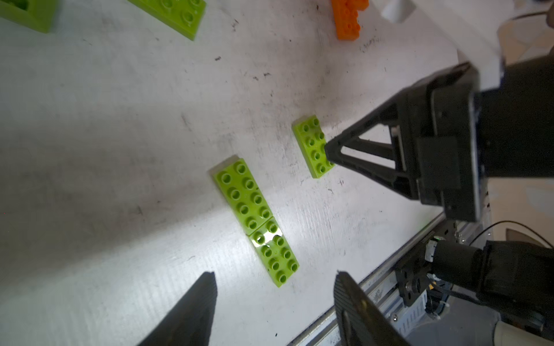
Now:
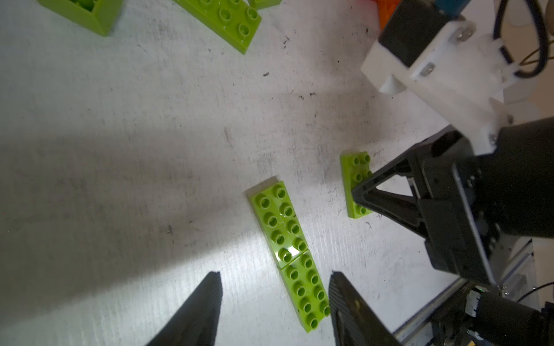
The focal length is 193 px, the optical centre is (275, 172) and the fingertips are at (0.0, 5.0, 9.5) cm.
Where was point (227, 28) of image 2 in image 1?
[171, 16]
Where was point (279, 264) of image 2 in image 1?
[247, 232]
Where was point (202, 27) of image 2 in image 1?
[146, 16]
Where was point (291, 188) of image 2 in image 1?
[253, 164]
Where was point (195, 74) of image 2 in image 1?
[145, 64]
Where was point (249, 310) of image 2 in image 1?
[223, 274]
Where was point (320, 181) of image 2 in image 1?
[281, 156]
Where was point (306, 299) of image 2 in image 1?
[274, 259]
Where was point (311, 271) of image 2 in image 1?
[277, 235]
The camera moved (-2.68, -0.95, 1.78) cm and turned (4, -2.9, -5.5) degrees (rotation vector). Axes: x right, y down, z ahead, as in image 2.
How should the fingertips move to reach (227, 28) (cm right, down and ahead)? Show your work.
In image 1: (171, 16)
Lens distortion: small
Without the rotation = (171, 16) rotated by (-4, 2.9, 5.5) degrees = (202, 32)
Disparity in x = 202 - 227 = -25 px
Pixels from centre = 202 - 275 = -73 px
Depth = (focal length * move right - pixels from centre * move ahead) / disparity = (193 * (-2.68) - (-73) * 1.78) / (-25) = (-517.24 - (-129.94)) / (-25) = -387.3 / (-25) = 15.5 cm
Right of the camera ~ -3.9 cm
Down from the camera ~ -10.9 cm
From the fingertips = (right, down, depth) - fingertips = (-3.9, -10.9, 15.5) - (0.0, 5.0, 9.5) = (-3.9, -15.9, 6.0) cm
Would closing now pinch that exact spot? no
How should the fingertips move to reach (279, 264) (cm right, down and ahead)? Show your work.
In image 1: (247, 232)
Lens distortion: small
Without the rotation = (247, 232) rotated by (-4, 2.9, 5.5) degrees = (250, 244)
Disparity in x = 250 - 279 = -29 px
Pixels from centre = 250 - 275 = -25 px
Depth = (focal length * move right - pixels from centre * move ahead) / disparity = (193 * (-2.68) - (-25) * 1.78) / (-29) = (-517.24 - (-44.5)) / (-29) = -472.74 / (-29) = 16.3 cm
Right of the camera ~ 0.3 cm
Down from the camera ~ 7.3 cm
From the fingertips = (right, down, depth) - fingertips = (0.3, 7.3, 16.3) - (0.0, 5.0, 9.5) = (0.3, 2.3, 6.8) cm
Would closing now pinch that exact spot? no
